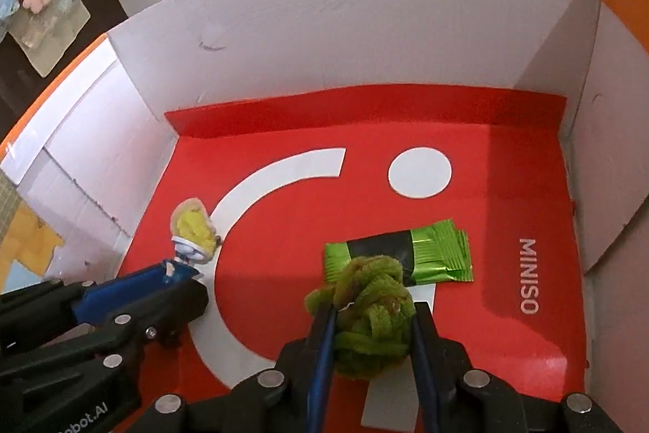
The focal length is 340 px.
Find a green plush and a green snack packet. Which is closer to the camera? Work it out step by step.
Green plush: pixel (371, 341), depth ~ 10.2 cm
Green snack packet: pixel (433, 253), depth ~ 13.8 cm
Compare the depths: 10.2 < 13.8
Closer: green plush
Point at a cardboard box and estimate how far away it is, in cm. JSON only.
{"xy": [630, 173], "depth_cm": 9.5}
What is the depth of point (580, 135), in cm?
14.2
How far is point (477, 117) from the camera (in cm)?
17.3
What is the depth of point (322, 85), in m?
0.18
